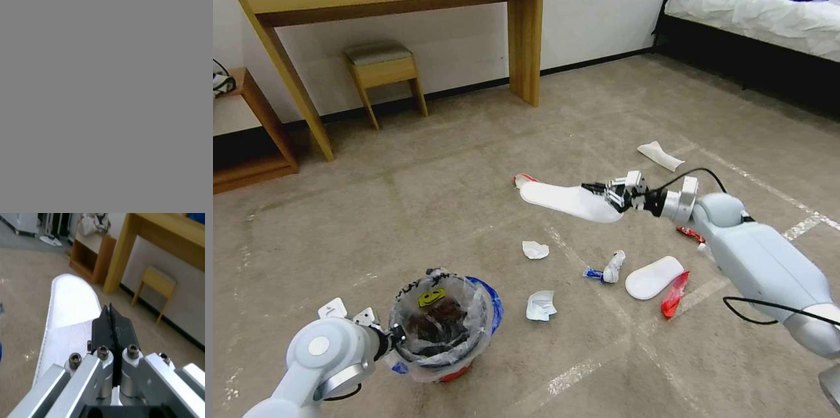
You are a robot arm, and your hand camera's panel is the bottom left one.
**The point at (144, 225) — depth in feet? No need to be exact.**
5

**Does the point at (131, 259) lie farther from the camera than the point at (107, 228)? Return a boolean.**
true

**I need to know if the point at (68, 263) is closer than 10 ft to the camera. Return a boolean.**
true

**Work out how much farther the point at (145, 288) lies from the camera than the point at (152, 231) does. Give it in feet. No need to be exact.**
1

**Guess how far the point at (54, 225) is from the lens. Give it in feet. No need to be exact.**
8

